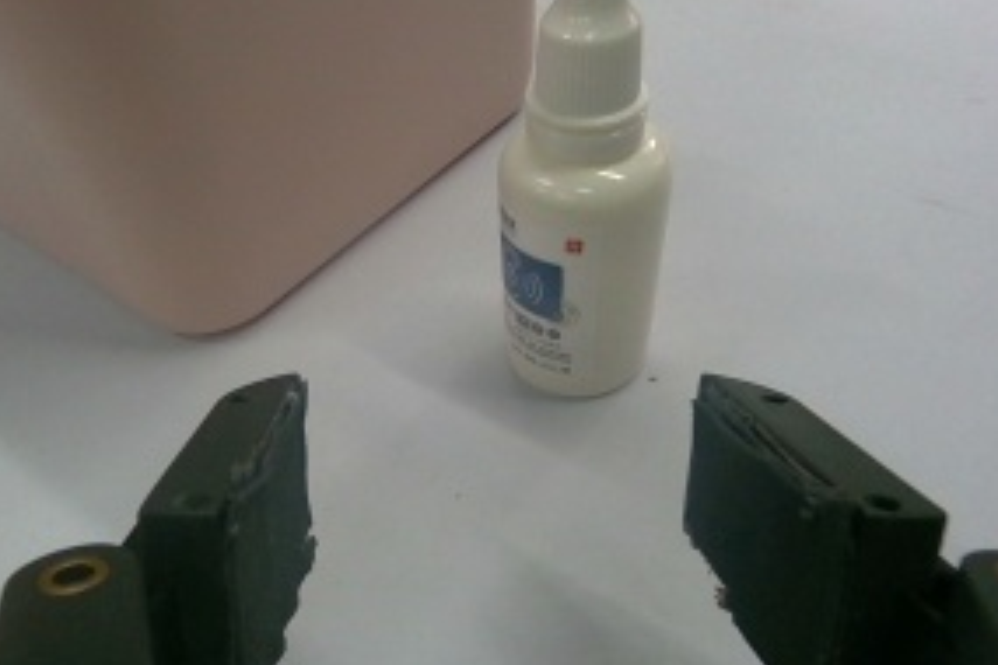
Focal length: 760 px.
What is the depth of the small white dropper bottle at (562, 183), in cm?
12.9
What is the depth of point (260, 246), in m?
0.175
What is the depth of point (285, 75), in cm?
15.8
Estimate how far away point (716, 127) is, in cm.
22.6
